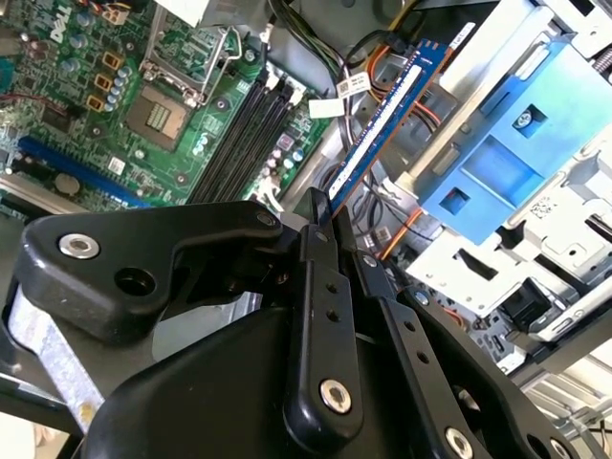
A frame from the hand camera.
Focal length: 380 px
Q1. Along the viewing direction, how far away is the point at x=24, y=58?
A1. Approximately 11.1 in.

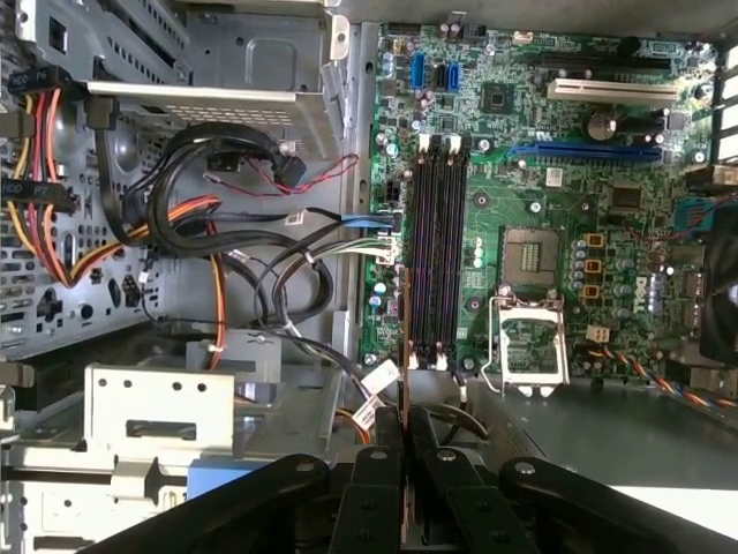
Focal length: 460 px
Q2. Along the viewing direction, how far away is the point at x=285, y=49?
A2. Approximately 13.0 in.

